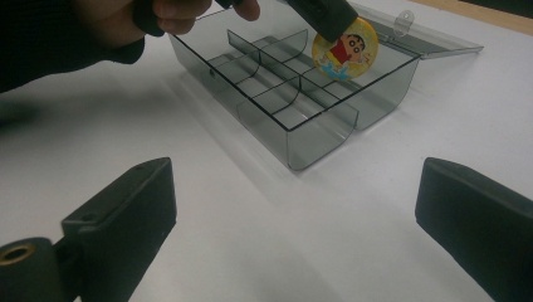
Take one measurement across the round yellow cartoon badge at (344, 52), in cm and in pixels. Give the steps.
Physical size ~ 4.4 cm
Endpoints: (314, 64), (377, 39)
Size in pixels = sqrt((377 - 314)**2 + (64 - 39)**2) = 68 px
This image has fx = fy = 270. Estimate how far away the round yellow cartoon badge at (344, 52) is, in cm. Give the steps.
Depth = focal length * physical size / size in pixels = 270 * 4.4 / 68 = 17.5 cm
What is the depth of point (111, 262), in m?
0.061
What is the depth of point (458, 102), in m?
0.225
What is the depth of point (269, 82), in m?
0.260
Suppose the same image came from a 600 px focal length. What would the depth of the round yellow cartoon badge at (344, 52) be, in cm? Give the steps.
Depth = focal length * physical size / size in pixels = 600 * 4.4 / 68 = 38.8 cm
